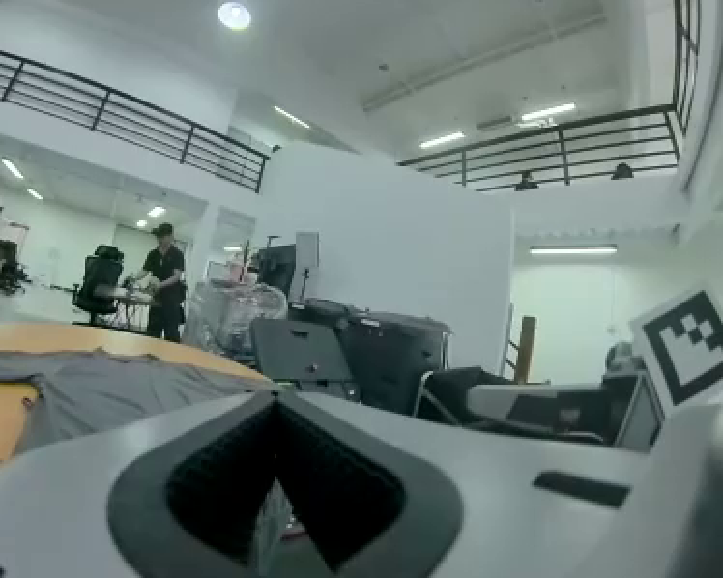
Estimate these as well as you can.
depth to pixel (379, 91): 6.09 meters.
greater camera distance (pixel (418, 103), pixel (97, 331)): Pixel (418, 103).
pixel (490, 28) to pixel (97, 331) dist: 6.82 meters.
